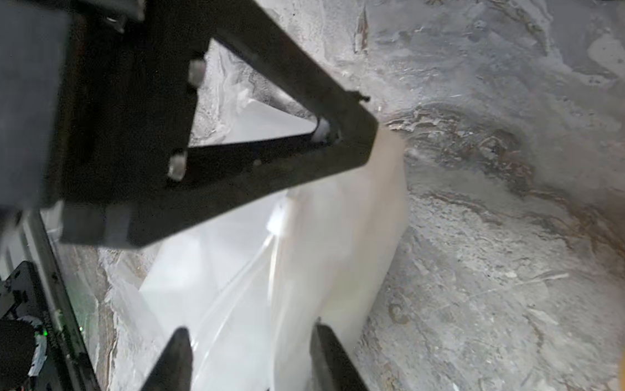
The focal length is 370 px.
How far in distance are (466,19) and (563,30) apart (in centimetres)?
6.9

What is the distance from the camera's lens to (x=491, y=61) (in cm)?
32.3

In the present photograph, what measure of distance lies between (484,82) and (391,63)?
7.7 cm

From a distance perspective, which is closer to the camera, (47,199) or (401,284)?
(47,199)

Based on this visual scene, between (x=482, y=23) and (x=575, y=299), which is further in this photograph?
(x=482, y=23)

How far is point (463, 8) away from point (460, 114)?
10.1 cm

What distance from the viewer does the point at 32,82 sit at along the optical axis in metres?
0.05

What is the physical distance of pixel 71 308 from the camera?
0.39 m

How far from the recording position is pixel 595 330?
10.39 inches

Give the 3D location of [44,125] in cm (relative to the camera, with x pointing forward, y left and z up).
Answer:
(5.7, 4.6, 1.1)

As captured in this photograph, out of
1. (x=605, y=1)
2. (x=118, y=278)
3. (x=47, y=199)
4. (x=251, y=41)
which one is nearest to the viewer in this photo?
(x=47, y=199)

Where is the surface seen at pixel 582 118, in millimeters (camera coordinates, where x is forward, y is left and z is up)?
(294, -189, 55)

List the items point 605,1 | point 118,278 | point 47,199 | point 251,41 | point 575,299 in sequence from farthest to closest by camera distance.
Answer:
1. point 118,278
2. point 605,1
3. point 575,299
4. point 251,41
5. point 47,199

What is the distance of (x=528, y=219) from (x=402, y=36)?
0.586 feet

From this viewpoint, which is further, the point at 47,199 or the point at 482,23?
the point at 482,23

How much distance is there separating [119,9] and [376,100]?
0.988 feet

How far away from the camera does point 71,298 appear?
38.8 centimetres

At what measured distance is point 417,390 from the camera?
28.0cm

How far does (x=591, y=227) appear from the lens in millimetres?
277

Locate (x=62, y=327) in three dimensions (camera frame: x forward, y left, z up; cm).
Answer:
(38.1, 26.7, -13.0)

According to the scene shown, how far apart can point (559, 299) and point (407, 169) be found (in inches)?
4.74

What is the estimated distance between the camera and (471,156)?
0.31 m

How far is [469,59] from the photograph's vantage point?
0.33 meters
